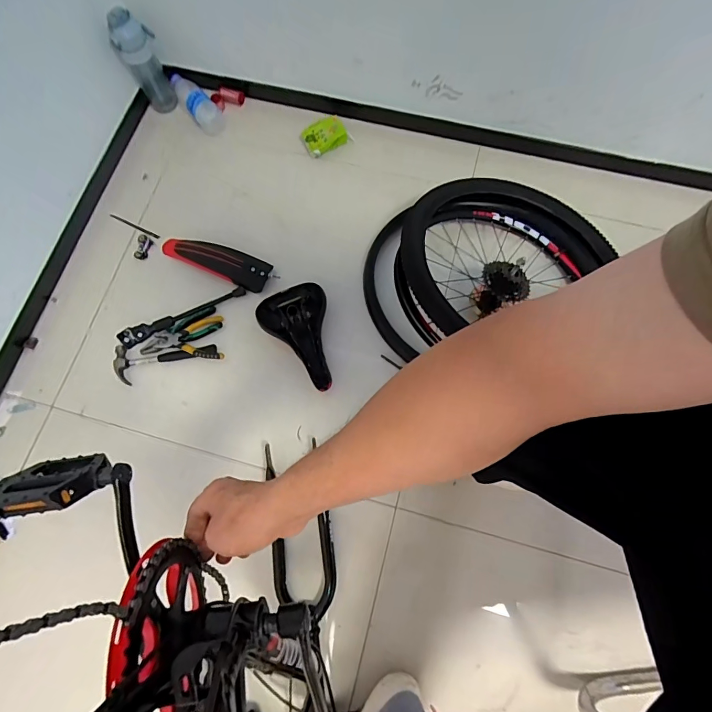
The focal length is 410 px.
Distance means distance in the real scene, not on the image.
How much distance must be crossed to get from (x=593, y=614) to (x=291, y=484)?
0.771 m

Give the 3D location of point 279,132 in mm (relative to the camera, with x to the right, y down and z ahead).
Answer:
(-195, -567, 1031)

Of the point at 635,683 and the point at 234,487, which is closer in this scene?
the point at 234,487

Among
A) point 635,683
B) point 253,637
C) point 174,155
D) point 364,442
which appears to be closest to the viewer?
point 364,442

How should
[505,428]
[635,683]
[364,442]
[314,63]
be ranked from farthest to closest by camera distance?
[314,63] → [635,683] → [364,442] → [505,428]

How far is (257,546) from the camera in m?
0.368

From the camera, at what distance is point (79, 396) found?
895 mm

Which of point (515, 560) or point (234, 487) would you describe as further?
point (515, 560)

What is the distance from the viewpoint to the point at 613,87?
0.831 m

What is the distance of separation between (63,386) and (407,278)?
2.583 ft

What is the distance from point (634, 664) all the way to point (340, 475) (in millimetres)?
814

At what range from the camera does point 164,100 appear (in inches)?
40.66

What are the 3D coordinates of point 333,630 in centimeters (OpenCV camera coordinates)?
(-4.4, 52.7, 77.9)

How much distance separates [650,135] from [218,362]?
1.098m

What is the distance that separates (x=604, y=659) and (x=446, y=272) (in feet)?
2.612

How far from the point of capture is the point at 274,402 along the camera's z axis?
0.887 meters

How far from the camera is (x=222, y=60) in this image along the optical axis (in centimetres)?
94.0

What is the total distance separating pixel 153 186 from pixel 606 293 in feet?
3.683

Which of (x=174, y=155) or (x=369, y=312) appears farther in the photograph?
(x=174, y=155)

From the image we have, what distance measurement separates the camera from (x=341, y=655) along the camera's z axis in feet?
2.521

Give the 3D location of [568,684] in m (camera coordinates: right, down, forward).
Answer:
(0.390, 0.604, 0.748)

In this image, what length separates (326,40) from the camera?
0.761 metres

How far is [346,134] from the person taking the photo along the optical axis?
3.340ft
